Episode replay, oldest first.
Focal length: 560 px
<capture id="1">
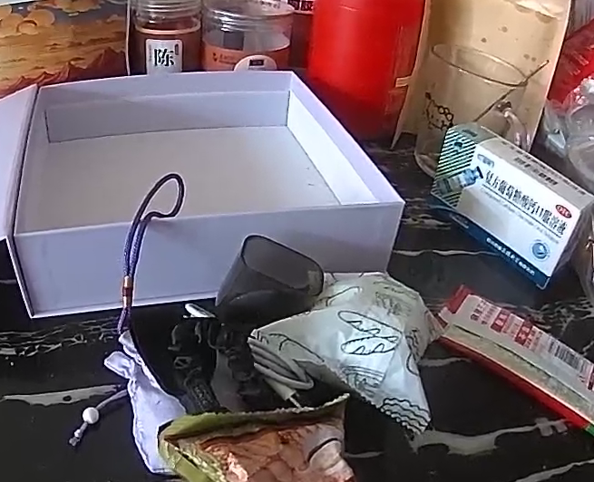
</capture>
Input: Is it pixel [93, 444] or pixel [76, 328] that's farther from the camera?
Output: Pixel [76, 328]
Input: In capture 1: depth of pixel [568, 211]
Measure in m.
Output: 0.36m
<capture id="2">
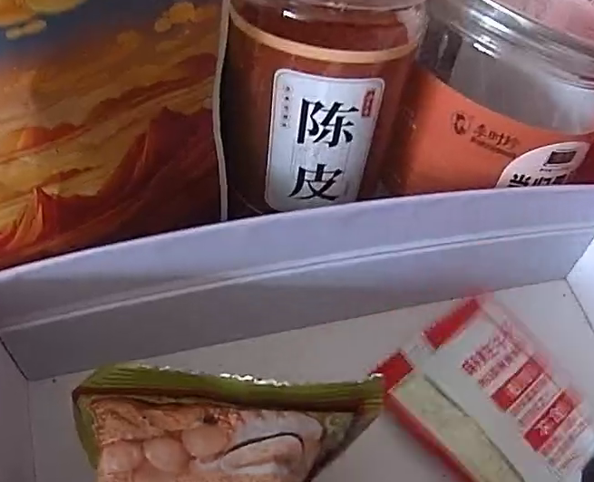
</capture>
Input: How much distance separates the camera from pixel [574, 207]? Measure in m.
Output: 0.18m
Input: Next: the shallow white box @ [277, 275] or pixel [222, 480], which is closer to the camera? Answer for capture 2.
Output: Pixel [222, 480]
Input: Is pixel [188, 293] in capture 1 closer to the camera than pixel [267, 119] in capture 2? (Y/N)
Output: N
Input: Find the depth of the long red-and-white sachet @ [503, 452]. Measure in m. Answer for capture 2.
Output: 0.16m
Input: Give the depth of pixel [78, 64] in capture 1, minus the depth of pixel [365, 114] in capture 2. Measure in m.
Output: 0.27m
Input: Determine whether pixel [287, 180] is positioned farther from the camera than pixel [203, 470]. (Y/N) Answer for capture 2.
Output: Y
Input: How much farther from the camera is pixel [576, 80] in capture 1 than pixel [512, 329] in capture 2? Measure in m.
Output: 0.28m
